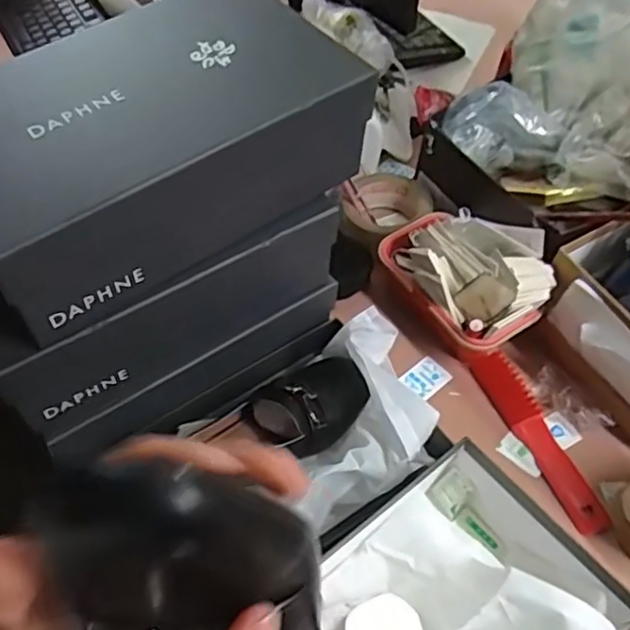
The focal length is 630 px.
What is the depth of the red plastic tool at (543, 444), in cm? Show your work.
Edge pixels: (476, 351), (601, 533)
Actual size across the view ≈ 21.2 cm
Apparent size = √((601 - 476)² + (533 - 351)²) = 221 px
Distance = focal length × actual size / apparent size = 630 × 21.2 / 221 = 60.4 cm
